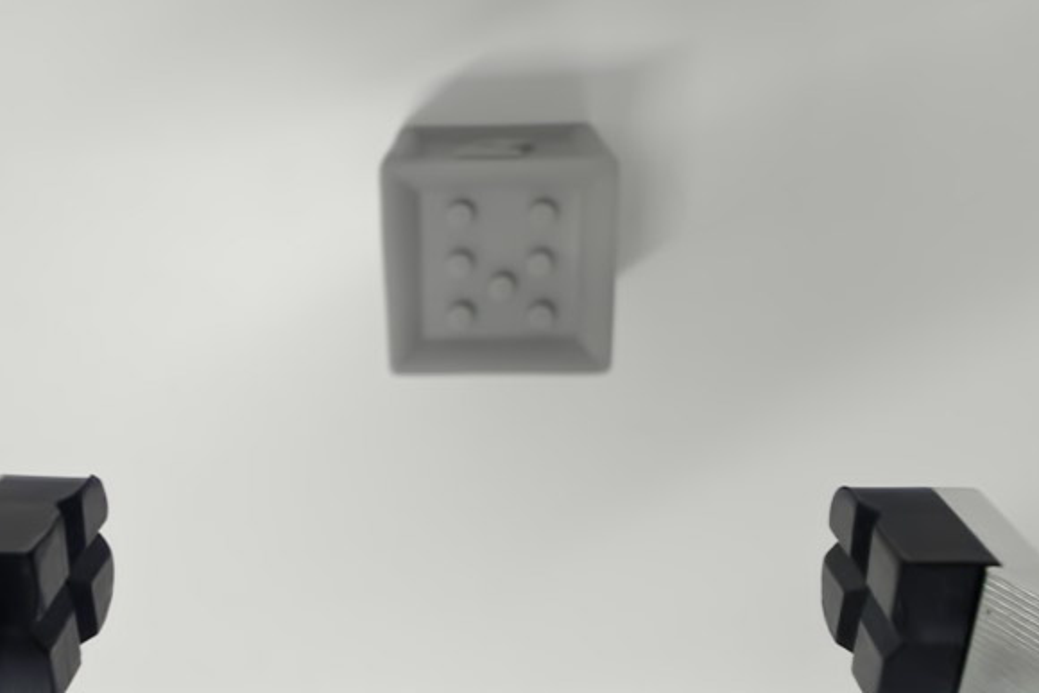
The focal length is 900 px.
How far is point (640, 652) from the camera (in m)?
0.31
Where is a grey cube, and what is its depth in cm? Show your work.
Position in the image: (498, 213)
Edges: (386, 248), (615, 248)
Apparent span = 615 − 386 = 229 px
Physical span ≈ 5.4 cm
Depth = focal length × physical span / apparent span = 900 × 5.4 / 229 = 21.2 cm
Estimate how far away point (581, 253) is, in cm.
21.7
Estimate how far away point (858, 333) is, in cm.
27.4
